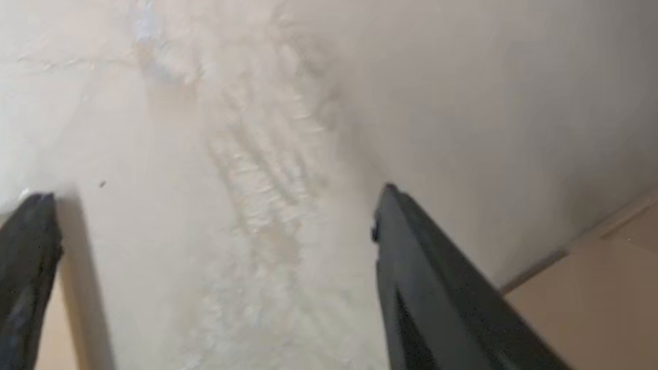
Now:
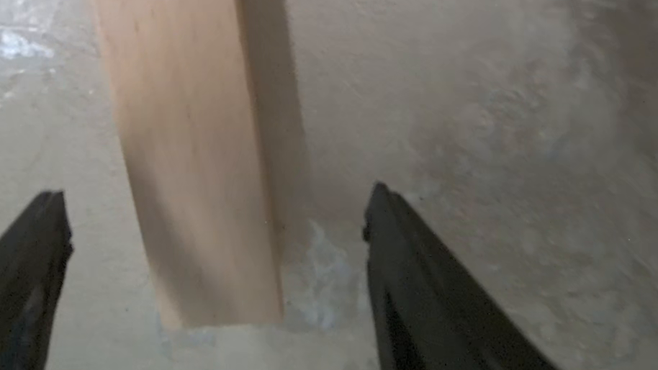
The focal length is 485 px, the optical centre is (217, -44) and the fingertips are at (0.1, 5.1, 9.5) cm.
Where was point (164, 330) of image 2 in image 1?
out of view
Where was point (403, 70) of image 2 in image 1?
[163, 281]
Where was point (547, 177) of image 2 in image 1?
[259, 340]
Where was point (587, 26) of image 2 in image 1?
[254, 237]
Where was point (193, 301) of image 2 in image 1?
out of view
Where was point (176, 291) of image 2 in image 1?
out of view
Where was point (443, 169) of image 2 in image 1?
[198, 346]
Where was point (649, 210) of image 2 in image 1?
[324, 352]
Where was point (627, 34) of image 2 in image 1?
[276, 238]
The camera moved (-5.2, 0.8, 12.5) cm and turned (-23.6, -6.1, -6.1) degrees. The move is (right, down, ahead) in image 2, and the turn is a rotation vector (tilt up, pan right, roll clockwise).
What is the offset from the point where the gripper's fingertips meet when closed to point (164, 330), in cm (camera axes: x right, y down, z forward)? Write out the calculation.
Match in image 1: out of view, so can't triangulate
Depth by eye ≈ 13.7 cm
Right of the camera ≈ -1.5 cm
Down from the camera ≈ 9.9 cm
From the fingertips = (right, down, depth) - fingertips = (-1.5, 9.9, 13.7) - (0.1, 5.1, 9.5) = (-1.6, 4.8, 4.2) cm
Would the fingertips close on that exact spot? no
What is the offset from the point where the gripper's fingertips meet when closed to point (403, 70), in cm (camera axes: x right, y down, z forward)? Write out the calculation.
Match in image 1: (163, 281)
Lens distortion: small
With the camera's turn undone = (163, 281) rotated by (23.6, 6.1, 6.1) degrees = (201, 39)
Parallax in x = 201 - 403 = -202 px
Pixels from centre = 201 - 217 = -16 px
Depth = (focal length · move right - pixels from centre · move ahead) / parallax = (485 · (-5.2) - (-16) · 12.5) / (-202) = (-2522 - (-200)) / (-202) = -2322 / (-202) = 11.5 cm
Right of the camera ≈ 4.4 cm
Down from the camera ≈ 2.5 cm
From the fingertips = (right, down, depth) - fingertips = (4.4, 2.5, 11.5) - (0.1, 5.1, 9.5) = (4.3, -2.6, 2.0) cm
Would the fingertips close on that exact spot? no
